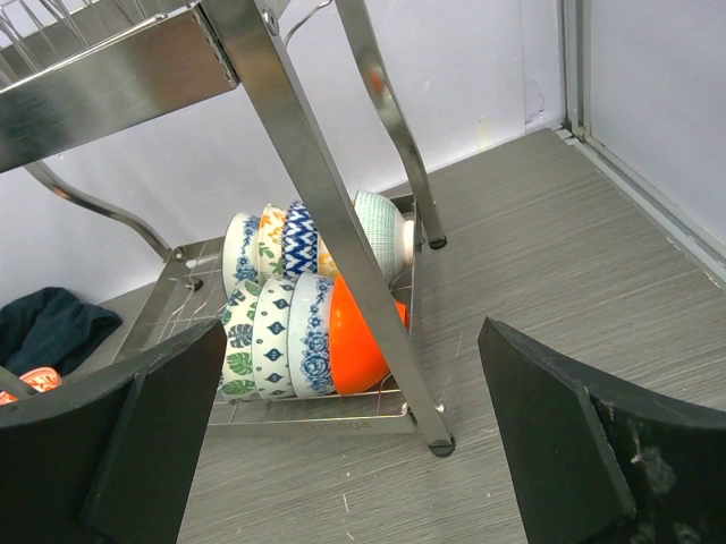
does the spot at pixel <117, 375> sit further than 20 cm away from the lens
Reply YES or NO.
NO.

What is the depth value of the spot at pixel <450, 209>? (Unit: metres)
0.602 m.

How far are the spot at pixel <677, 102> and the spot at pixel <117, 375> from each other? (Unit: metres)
0.573 m.

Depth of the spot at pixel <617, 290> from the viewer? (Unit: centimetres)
42.9 cm.

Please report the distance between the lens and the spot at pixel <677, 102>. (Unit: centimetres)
46.3 cm.

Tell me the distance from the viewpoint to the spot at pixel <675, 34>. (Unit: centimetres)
43.2 cm.

